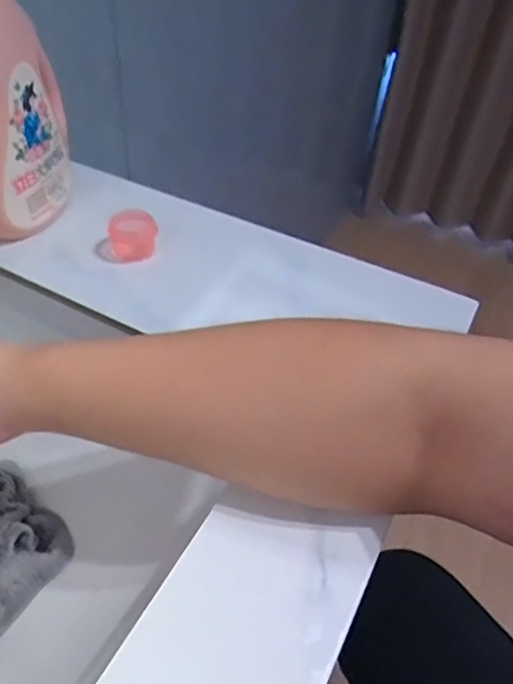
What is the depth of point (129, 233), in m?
0.487
